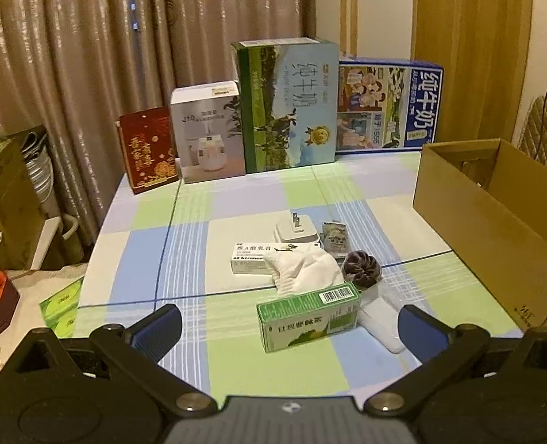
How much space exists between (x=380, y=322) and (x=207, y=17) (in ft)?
4.65

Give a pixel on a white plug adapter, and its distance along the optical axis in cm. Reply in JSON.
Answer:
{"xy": [297, 231], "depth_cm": 49.2}

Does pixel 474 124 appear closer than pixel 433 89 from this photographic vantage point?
No

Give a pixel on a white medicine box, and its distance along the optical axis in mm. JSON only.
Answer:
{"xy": [250, 258], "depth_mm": 454}

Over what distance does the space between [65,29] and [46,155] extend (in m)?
0.59

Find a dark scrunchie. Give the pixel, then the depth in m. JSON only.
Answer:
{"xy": [361, 269], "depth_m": 0.412}

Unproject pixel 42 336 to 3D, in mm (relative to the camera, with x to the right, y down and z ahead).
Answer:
(-68, 33, 75)

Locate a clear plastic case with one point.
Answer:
(383, 322)

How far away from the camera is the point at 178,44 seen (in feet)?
4.23

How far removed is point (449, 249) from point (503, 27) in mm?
792

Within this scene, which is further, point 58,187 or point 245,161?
point 58,187

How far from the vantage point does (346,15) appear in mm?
986

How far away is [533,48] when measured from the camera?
72.2 cm

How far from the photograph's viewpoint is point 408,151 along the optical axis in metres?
0.77

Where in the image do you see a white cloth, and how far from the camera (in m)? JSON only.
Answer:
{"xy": [304, 273], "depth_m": 0.400}

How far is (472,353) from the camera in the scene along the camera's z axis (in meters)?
0.07

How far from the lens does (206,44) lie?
1.33 meters

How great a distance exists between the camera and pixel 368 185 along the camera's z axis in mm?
647

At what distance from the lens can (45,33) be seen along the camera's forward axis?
1.05m

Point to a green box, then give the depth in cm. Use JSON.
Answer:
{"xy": [309, 315], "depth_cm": 34.2}

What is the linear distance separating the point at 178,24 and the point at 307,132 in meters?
1.01

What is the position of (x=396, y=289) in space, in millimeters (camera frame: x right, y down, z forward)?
(167, 93, 425)

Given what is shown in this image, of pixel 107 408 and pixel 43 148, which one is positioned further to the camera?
pixel 43 148
